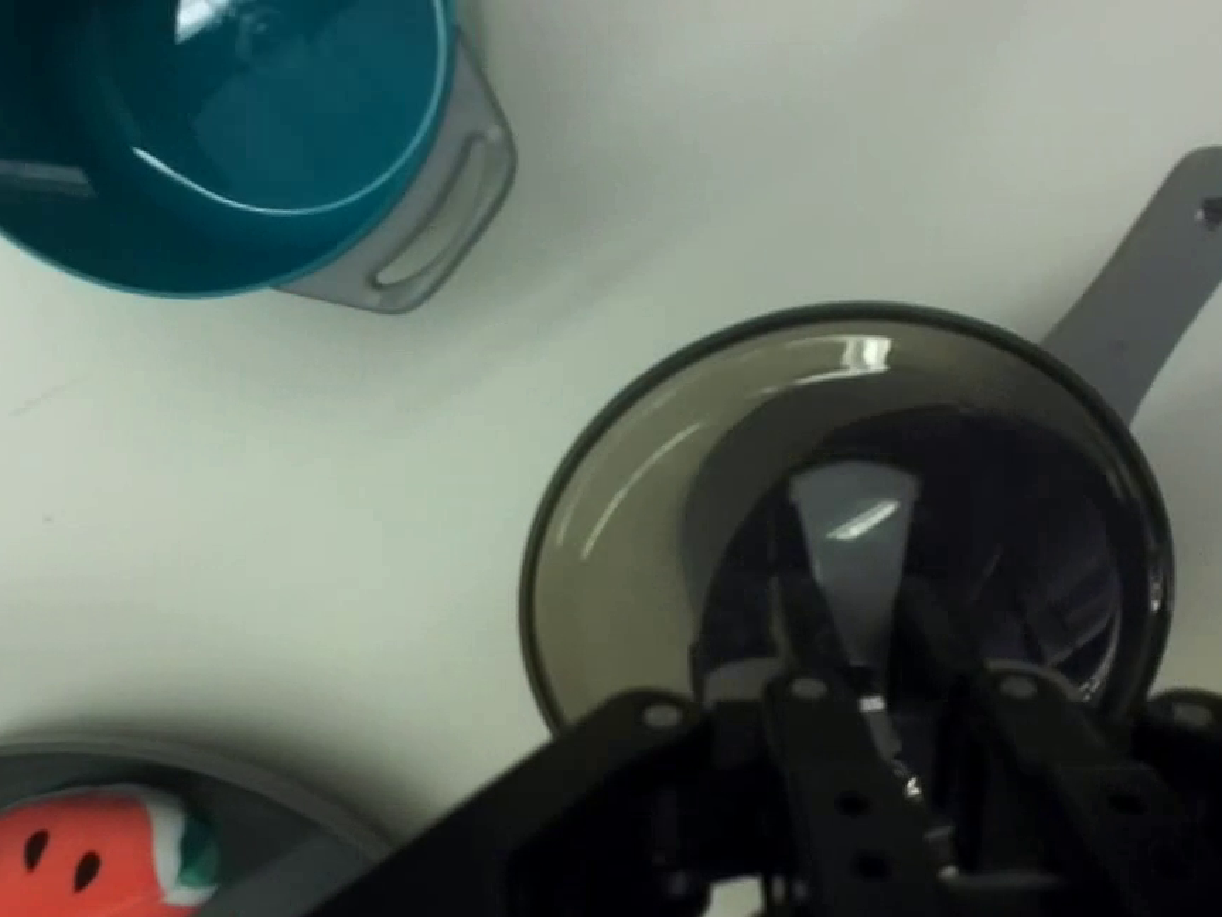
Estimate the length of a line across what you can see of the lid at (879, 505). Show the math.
True span ~ 10.7 cm
Opposite edges: (537, 523), (1155, 492)
Span in pixels = sqrt((1155 - 537)**2 + (523 - 492)**2) = 619 px
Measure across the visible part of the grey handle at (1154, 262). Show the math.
True span ~ 2.5 cm
Opposite edges: (1123, 239), (1206, 301)
Span in pixels = sqrt((1206 - 1123)**2 + (301 - 239)**2) = 104 px
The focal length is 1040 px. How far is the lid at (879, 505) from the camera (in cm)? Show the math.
Distance = focal length * true span / span in pixels = 1040 * 10.7 / 619 = 18.0 cm
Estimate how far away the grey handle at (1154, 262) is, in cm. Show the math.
Distance = focal length * true span / span in pixels = 1040 * 2.5 / 104 = 25.0 cm
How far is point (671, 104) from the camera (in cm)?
28.9
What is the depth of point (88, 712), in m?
0.330
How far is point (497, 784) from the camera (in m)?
0.108
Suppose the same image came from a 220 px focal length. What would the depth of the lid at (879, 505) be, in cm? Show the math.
Distance = focal length * true span / span in pixels = 220 * 10.7 / 619 = 3.8 cm
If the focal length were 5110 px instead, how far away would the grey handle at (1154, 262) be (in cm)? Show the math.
Distance = focal length * true span / span in pixels = 5110 * 2.5 / 104 = 122.8 cm
